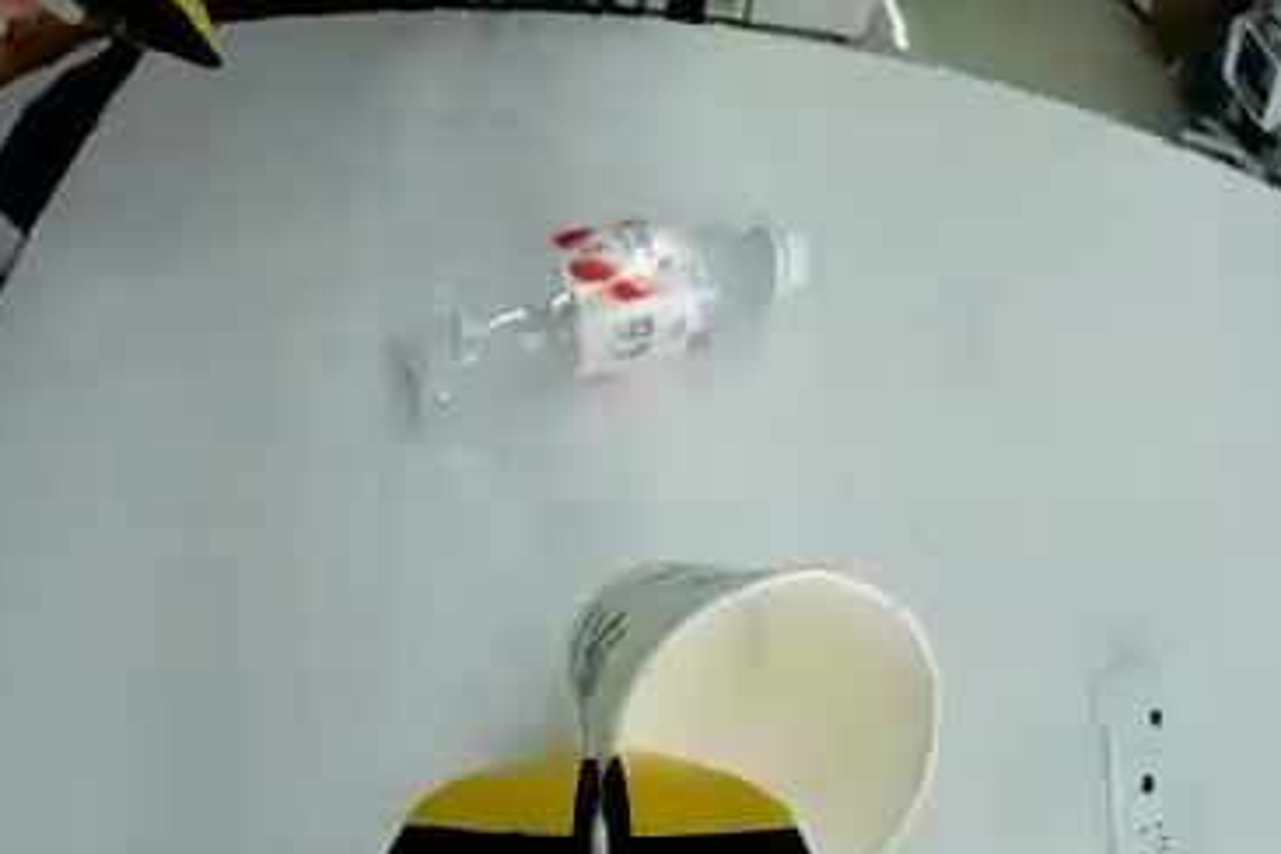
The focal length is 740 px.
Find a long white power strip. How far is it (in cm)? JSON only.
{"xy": [1125, 698], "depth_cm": 25.5}
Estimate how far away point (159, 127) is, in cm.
38.1
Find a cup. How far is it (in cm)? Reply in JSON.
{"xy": [775, 673], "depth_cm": 11.7}
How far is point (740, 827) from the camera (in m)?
0.08
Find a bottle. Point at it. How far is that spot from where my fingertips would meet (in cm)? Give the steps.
Where the fingertips would meet: pixel (647, 721), depth ≈ 12.8 cm
Bottle: pixel (621, 295), depth ≈ 27.0 cm
Ahead = object depth − fingertip depth = 27.0 − 12.8 = 14.2 cm
Right of the fingertips ≈ 0.2 cm
Down from the fingertips ≈ -10.1 cm
Total distance = √(ahead² + right² + down²) = √(14.2² + 0.2² + (-10.1)²) = 17.4 cm
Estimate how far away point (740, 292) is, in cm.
29.5
